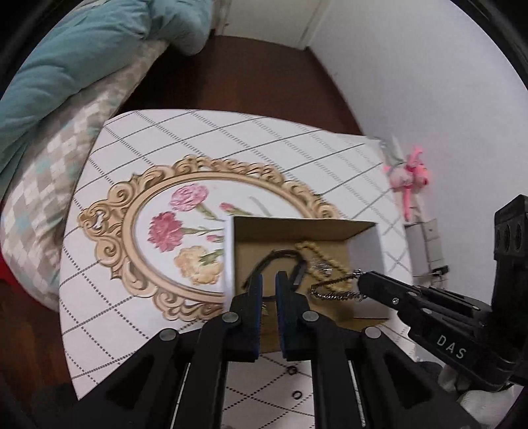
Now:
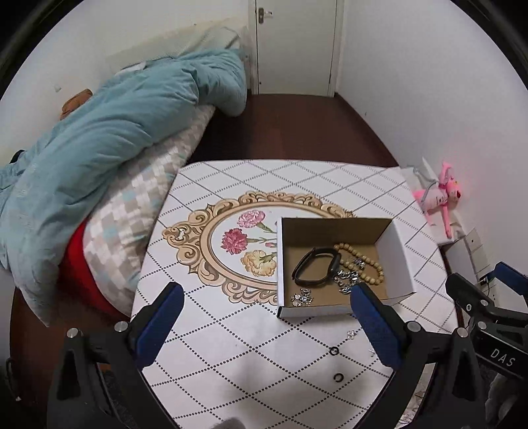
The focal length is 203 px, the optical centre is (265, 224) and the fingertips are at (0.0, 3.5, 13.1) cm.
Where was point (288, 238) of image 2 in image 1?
[238, 234]
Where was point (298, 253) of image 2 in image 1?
[251, 255]
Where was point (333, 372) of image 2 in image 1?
[291, 390]
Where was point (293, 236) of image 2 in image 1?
[246, 232]
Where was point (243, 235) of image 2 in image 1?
[177, 222]
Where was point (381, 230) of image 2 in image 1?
[358, 230]
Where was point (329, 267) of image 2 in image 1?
[291, 279]
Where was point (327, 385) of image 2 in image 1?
[286, 402]
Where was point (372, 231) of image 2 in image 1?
[347, 230]
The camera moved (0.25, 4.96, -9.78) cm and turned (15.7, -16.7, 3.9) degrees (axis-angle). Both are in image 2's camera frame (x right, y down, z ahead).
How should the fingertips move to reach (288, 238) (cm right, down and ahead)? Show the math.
In image 1: (238, 234)
Lens distortion: small
Without the rotation = (238, 234) rotated by (-15.7, 16.7, -3.9) degrees = (301, 292)
Parallax in y = 292 - 238 = 54 px
Pixels from centre = 292 - 224 = 68 px
Depth = (focal length * move down - pixels from centre * move ahead) / parallax = (203 * 4.96 - 68 * (-9.78)) / 54 = (1006.88 - (-665.04)) / 54 = 1671.92 / 54 = 31.0 cm
Right of the camera = (x - centre x) * depth / focal length = (288 - 265) * 31.0 / 203 = 3.5 cm
Down from the camera = (y - centre y) * depth / focal length = (238 - 224) * 31.0 / 203 = 2.1 cm
Offset = (right, down, depth) - fingertips = (3.5, 2.1, 31.0) - (0.0, 3.5, 13.1) = (3.5, -1.4, 17.9) cm
Between the fingers? no
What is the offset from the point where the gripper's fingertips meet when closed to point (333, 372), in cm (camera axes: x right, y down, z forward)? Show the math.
In image 1: (291, 390)
Lens distortion: too large to triangulate
Estimated depth: about 20.7 cm
Right of the camera: about 9.0 cm
Down from the camera: about 19.9 cm
Offset = (right, down, depth) - fingertips = (9.0, 19.9, 20.7) - (0.0, 3.5, 13.1) = (9.0, 16.4, 7.6) cm
Between the fingers? no
